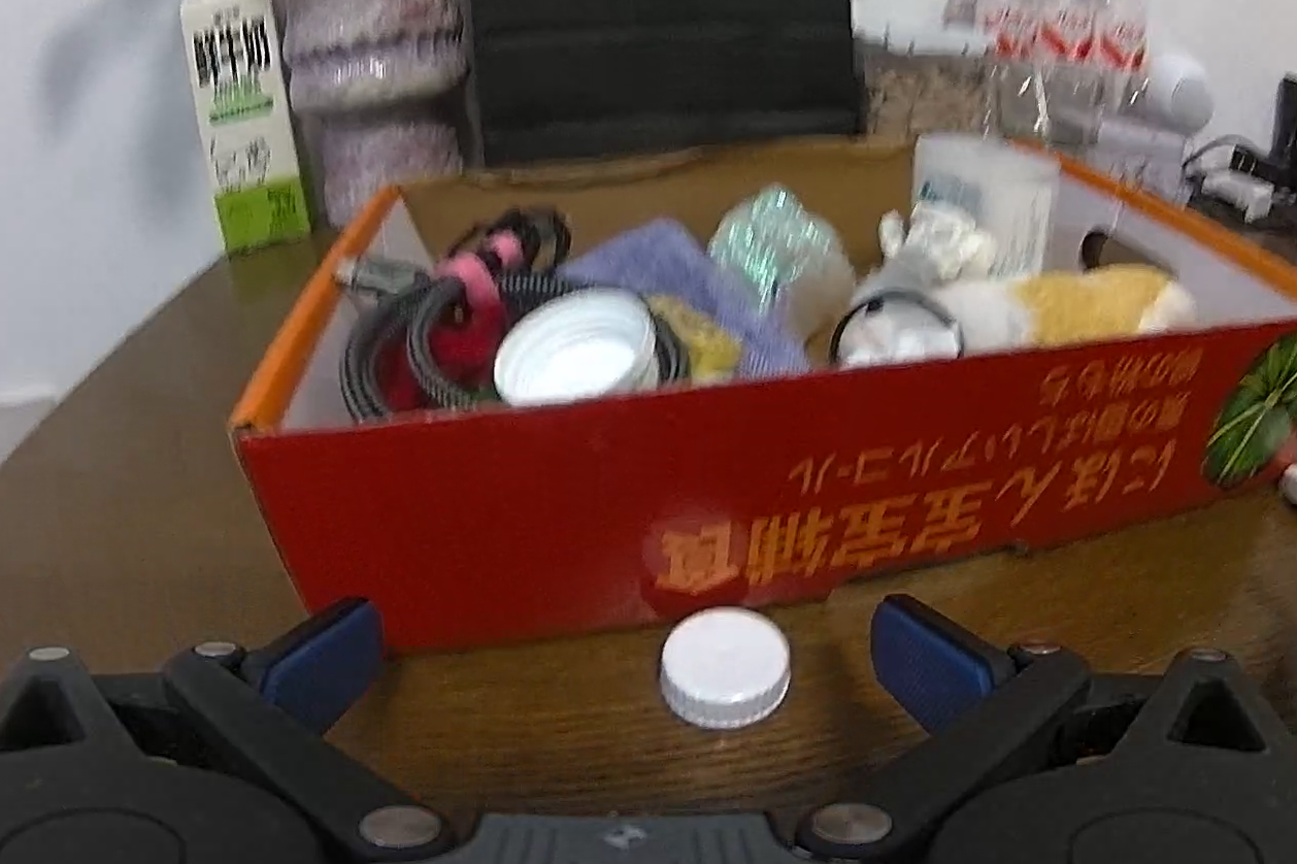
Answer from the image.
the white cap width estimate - 0.030 m
